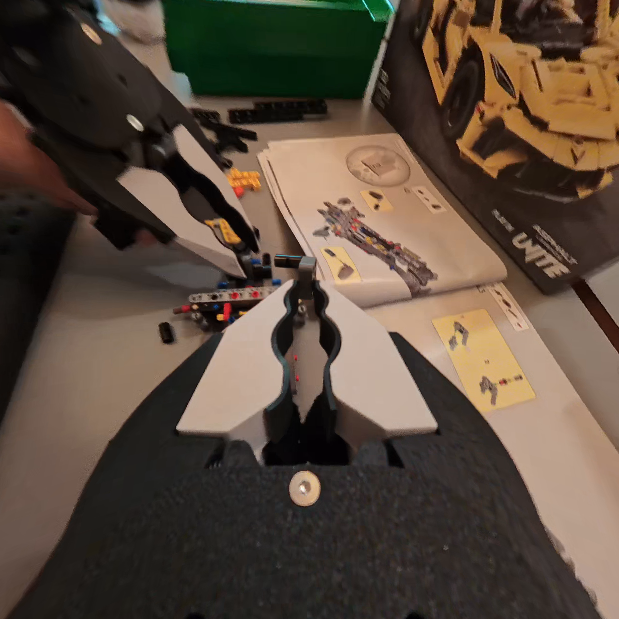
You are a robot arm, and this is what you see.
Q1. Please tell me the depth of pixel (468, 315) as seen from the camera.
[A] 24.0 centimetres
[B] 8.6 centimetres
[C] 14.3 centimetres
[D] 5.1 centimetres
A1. [A]

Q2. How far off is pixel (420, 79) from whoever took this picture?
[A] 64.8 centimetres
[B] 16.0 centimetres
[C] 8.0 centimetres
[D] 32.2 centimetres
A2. [D]

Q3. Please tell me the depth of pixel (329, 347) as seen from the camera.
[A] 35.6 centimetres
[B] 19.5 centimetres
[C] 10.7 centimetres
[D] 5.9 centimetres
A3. [C]

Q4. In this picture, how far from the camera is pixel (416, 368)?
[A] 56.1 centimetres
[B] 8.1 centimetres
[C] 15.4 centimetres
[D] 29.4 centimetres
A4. [B]

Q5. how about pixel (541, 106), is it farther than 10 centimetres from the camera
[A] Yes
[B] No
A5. [A]

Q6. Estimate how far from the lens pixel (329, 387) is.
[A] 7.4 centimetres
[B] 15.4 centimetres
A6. [A]

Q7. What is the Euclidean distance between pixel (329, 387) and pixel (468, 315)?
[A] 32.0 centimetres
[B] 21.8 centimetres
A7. [B]

